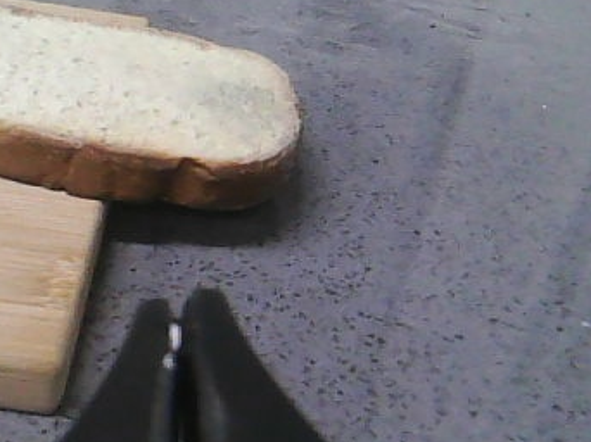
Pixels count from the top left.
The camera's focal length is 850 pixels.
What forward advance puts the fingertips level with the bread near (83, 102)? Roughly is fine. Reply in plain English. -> The approach depth from the fingertips to the bread near (83, 102) is about 17 cm.
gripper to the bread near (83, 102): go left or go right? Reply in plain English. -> Measured against the claw, the bread near (83, 102) lies left.
